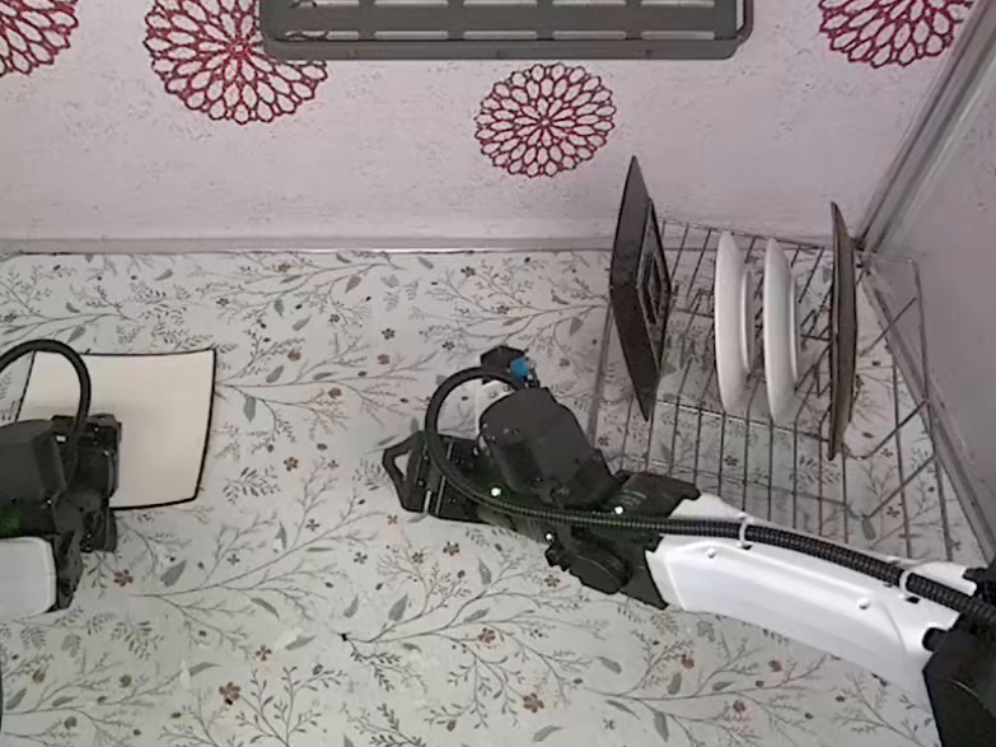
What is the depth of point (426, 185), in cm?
122.0
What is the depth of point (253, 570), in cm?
95.6
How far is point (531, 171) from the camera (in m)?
1.21
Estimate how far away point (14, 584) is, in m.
0.64
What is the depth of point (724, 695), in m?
0.88
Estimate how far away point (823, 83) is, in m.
1.11
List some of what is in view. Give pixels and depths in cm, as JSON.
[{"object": "black square floral plate", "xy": [640, 279], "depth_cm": 93.3}, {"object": "round plate red rim", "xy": [781, 292], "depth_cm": 98.2}, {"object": "black square plate yellow rim", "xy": [845, 280], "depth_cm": 93.1}, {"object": "wire dish rack", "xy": [802, 383], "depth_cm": 101.3}, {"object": "white round plate", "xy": [733, 288], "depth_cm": 98.2}]
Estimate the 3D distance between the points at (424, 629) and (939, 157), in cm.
83.4
